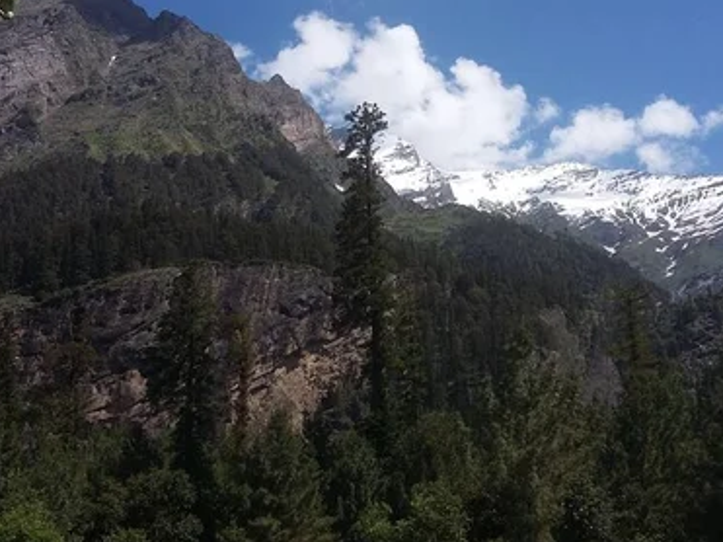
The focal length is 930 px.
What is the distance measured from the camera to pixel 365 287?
2036 inches

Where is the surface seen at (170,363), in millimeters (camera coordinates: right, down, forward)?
(-12697, 6146, 62045)

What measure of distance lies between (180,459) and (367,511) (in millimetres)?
14645

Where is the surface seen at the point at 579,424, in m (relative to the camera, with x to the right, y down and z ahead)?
(8.61, 6.02, 36.48)

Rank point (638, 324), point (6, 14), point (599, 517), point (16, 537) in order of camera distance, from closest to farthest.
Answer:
point (6, 14) → point (599, 517) → point (16, 537) → point (638, 324)

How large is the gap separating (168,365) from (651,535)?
35485mm

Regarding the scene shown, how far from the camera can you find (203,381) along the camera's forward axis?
2425 inches

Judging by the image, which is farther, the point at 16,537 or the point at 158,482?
the point at 158,482

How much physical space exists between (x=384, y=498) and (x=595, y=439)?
1537 centimetres

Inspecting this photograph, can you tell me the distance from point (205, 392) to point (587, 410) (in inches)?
992

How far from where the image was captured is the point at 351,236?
53.3m

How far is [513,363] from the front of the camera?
33104 millimetres

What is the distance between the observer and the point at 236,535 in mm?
48298

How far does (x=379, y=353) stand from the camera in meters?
52.0

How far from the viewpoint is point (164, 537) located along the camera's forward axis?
5346 cm

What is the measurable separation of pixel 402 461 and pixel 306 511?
8.99 m

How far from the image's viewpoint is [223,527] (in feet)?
173

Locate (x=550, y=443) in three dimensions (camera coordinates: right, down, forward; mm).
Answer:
(6357, 5792, 31140)

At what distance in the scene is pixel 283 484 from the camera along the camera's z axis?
51.1m

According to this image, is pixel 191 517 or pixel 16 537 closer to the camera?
pixel 16 537

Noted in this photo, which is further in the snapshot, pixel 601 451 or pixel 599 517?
pixel 601 451

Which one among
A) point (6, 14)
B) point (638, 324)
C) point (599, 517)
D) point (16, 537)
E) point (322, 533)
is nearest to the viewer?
point (6, 14)

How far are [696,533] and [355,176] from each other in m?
28.0
